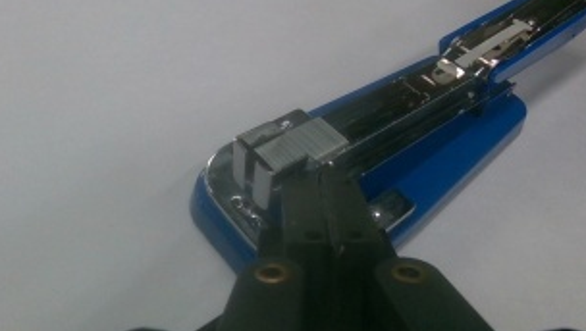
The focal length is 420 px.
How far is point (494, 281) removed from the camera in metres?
0.13

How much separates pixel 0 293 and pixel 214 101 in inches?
3.95

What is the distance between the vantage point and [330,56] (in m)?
0.20

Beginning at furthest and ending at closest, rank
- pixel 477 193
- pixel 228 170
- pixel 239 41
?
pixel 239 41
pixel 477 193
pixel 228 170

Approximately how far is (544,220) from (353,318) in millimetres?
105

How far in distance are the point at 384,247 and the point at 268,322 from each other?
2.8 centimetres

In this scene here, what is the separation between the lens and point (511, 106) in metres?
0.17

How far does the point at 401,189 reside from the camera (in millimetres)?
135

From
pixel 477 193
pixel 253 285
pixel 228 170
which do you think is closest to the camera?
pixel 253 285

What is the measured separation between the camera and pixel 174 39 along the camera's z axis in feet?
0.66

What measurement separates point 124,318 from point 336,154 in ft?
0.24

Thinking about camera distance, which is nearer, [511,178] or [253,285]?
[253,285]

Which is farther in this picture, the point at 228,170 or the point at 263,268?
the point at 228,170

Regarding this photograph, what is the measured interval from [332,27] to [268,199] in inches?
5.92

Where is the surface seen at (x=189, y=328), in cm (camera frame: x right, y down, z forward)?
(-2.8, 4.4, 11.1)

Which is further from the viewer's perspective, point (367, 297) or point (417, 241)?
point (417, 241)

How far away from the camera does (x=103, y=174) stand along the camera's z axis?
14.2 centimetres

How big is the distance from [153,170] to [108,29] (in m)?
0.09

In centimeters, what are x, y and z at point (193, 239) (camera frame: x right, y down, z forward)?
(-3.1, 2.3, 12.9)

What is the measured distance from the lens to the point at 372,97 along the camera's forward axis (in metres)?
0.13

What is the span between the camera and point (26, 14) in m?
0.20

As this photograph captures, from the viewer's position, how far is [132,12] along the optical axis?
0.692ft

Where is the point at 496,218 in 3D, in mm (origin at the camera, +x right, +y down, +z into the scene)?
(70, 18, 147)
